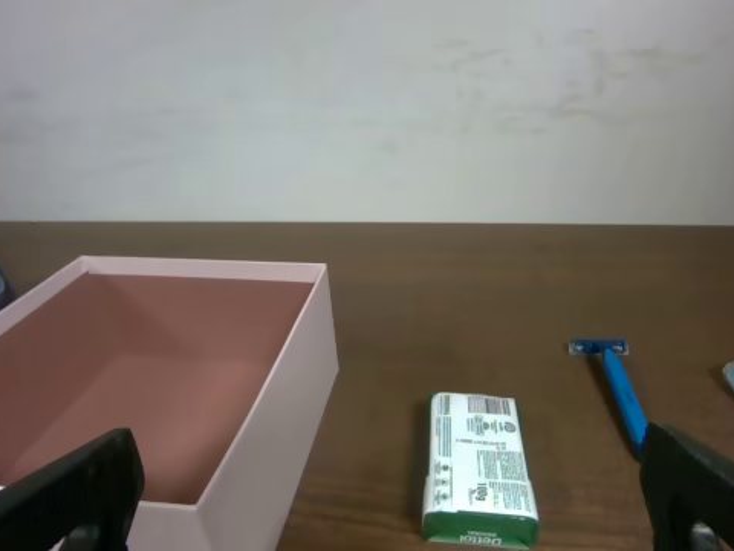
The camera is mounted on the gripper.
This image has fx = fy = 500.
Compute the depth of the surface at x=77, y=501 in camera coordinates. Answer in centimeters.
About 7.7 centimeters from the camera.
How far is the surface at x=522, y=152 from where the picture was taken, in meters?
The camera is 0.569 meters from the surface at x=522, y=152.
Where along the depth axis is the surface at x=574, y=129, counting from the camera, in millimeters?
Close to 548 millimeters.
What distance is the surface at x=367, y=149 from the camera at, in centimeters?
59.5 centimeters.
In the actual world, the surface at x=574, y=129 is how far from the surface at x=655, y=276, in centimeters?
I get 18.5 centimeters.
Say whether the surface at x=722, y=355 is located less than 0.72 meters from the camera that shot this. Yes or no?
Yes
